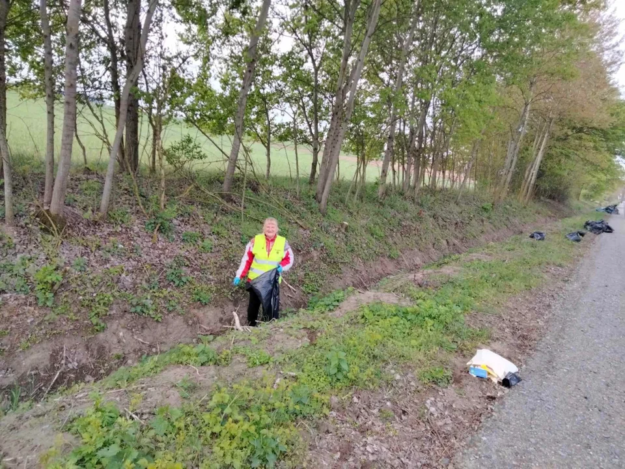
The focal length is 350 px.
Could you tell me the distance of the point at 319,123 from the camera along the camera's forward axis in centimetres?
1170

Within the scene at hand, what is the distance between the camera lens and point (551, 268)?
9406 mm

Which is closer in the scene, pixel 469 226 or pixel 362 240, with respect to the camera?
pixel 362 240

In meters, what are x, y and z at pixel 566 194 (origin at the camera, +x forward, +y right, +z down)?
(35.78, 26.20, -4.13)

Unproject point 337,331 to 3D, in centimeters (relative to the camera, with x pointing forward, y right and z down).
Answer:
(472, 34, 132)

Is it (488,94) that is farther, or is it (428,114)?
(428,114)

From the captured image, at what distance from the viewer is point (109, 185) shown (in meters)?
6.15

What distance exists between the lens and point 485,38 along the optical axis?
11102 millimetres

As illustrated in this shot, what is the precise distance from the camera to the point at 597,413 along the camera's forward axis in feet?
11.8

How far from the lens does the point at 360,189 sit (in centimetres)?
1252

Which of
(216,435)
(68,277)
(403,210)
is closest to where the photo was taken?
(216,435)

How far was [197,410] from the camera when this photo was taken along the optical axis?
9.89ft

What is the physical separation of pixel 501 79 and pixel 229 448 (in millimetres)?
16957

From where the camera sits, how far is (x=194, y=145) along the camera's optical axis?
310 inches

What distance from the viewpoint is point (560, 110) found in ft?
63.4

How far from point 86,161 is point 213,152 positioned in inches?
107

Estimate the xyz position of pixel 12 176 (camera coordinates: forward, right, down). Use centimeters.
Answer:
(595, -515, -100)

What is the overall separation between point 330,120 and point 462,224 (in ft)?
26.3

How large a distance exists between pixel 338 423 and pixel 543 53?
1722 cm

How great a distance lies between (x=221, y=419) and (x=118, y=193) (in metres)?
5.58

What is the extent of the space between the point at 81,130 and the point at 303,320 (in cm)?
602

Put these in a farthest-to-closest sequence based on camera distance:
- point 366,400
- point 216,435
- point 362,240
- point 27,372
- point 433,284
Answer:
1. point 362,240
2. point 433,284
3. point 27,372
4. point 366,400
5. point 216,435

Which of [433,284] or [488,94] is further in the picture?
[488,94]
